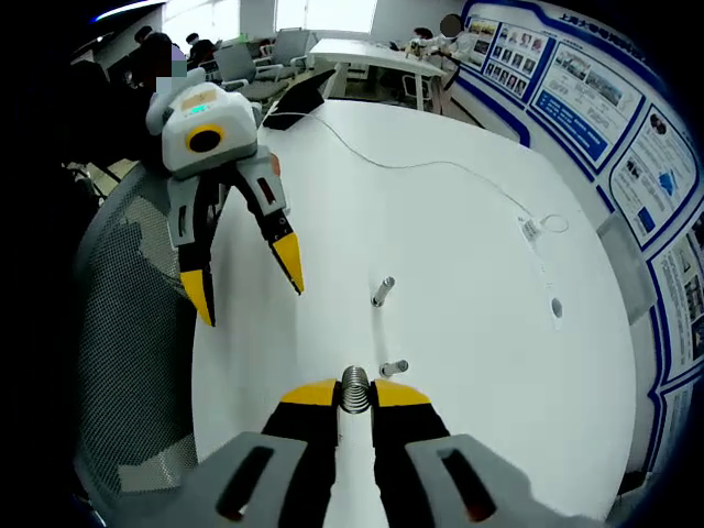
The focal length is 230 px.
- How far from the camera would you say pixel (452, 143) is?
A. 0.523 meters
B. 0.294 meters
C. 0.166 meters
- A
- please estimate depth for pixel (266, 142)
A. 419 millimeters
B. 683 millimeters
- A
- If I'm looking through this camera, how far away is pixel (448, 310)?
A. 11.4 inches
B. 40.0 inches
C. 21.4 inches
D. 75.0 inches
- A
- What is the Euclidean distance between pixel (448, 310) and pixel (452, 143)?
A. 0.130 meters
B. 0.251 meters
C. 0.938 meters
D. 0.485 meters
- D
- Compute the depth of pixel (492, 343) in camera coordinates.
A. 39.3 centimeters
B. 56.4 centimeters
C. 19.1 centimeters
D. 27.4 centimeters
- D
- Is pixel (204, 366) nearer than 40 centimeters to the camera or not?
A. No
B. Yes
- B
